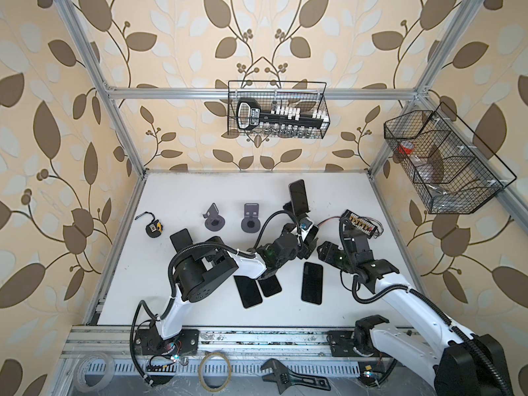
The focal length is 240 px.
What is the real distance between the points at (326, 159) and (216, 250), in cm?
85.3
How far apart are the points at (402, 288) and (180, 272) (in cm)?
48.4
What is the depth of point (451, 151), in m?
0.761
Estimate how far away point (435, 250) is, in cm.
87.2
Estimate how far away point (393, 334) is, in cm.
59.1
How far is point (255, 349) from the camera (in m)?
0.745
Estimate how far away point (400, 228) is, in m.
1.072
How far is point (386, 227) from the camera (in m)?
1.025
